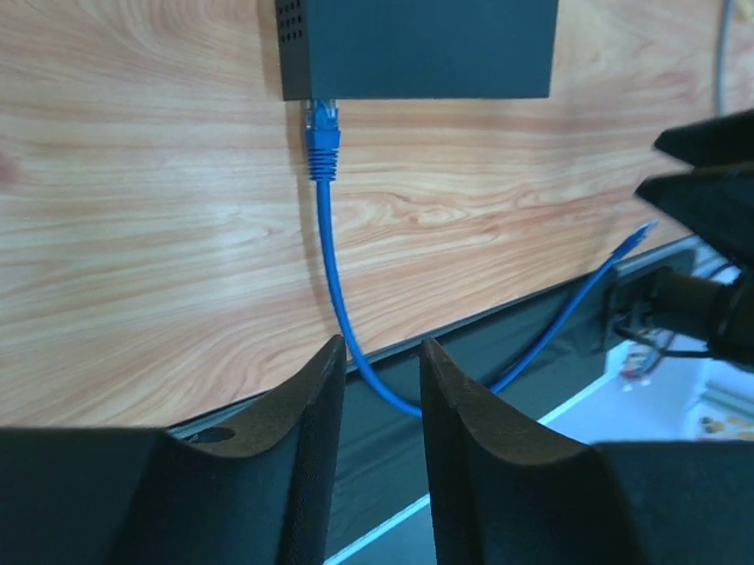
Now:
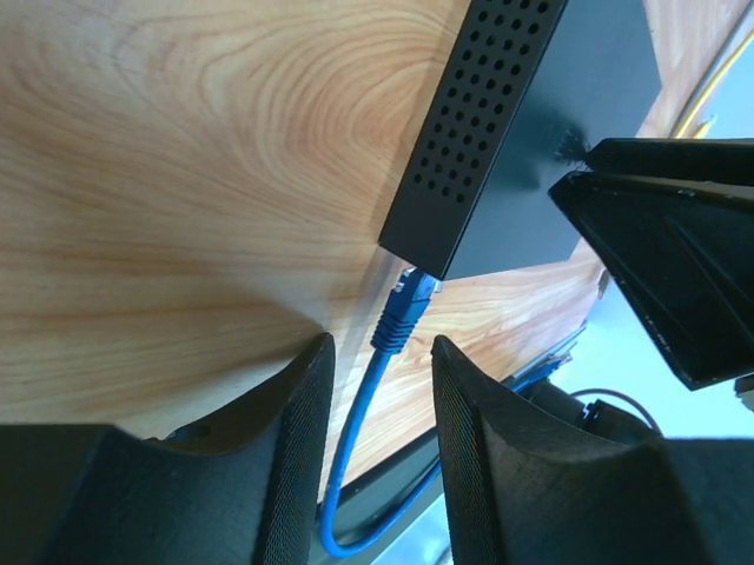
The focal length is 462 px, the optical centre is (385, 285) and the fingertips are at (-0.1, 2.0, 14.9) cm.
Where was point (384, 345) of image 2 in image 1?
[314, 174]
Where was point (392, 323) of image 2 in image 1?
[312, 154]
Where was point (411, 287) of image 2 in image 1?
[313, 120]
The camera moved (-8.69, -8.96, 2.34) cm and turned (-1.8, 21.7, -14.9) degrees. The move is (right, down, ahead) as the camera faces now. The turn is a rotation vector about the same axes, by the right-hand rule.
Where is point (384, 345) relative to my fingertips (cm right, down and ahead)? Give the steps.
In image 1: (314, 174)
Lens distortion: small
Corrected for the turn = (314, 174) rotated by (1.8, -21.7, 14.9) degrees = (154, 101)
Parallax in y = 101 - 345 = -244 px
Pixels from centre = 101 - 285 = -184 px
Depth = (focal length · move down - pixels from centre · move ahead) / parallax = (462 · (-8.96) - (-184) · 2.34) / (-244) = (-4139.52 - (-430.56)) / (-244) = -3708.96 / (-244) = 15.2 cm
Right of the camera = (x - centre x) · depth / focal length = (384 - 385) · 15.2 / 462 = 0.0 cm
Down from the camera = (y - centre y) · depth / focal length = (345 - 285) · 15.2 / 462 = 2.0 cm
Offset = (right, down, depth) - fingertips = (0.0, 2.0, 15.2) - (-0.1, 2.0, 14.9) = (0.1, 0.0, 0.3) cm
Would the fingertips close on that exact spot? yes
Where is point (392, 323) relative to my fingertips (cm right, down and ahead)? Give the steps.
In image 1: (312, 154)
Lens distortion: small
Corrected for the turn = (312, 154) rotated by (1.8, -21.7, 14.9) degrees = (158, 79)
Parallax in y = 79 - 323 = -244 px
Pixels from centre = 79 - 285 = -206 px
Depth = (focal length · move down - pixels from centre · move ahead) / parallax = (462 · (-8.96) - (-206) · 2.34) / (-244) = (-4139.52 - (-482.04)) / (-244) = -3657.48 / (-244) = 15.0 cm
Right of the camera = (x - centre x) · depth / focal length = (392 - 385) · 15.0 / 462 = 0.2 cm
Down from the camera = (y - centre y) · depth / focal length = (323 - 285) · 15.0 / 462 = 1.2 cm
Offset = (right, down, depth) - fingertips = (0.2, 1.2, 15.0) - (-0.1, 2.0, 14.9) = (0.3, -0.8, 0.1) cm
Would the fingertips close on that exact spot? maybe
